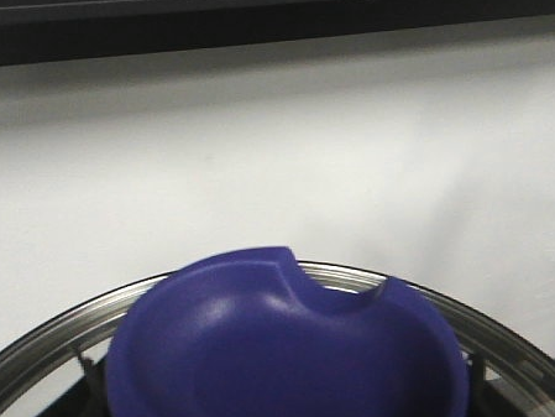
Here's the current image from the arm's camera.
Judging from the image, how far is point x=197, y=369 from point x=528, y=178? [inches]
roughly 15.2 in
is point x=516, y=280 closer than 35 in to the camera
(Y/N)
Y
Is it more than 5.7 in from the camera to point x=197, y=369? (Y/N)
N
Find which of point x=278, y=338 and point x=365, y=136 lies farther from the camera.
point x=365, y=136
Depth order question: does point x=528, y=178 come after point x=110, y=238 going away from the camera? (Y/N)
Y
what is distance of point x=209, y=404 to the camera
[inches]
roughly 4.0 in
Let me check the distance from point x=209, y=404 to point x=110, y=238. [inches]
roughly 10.6 in
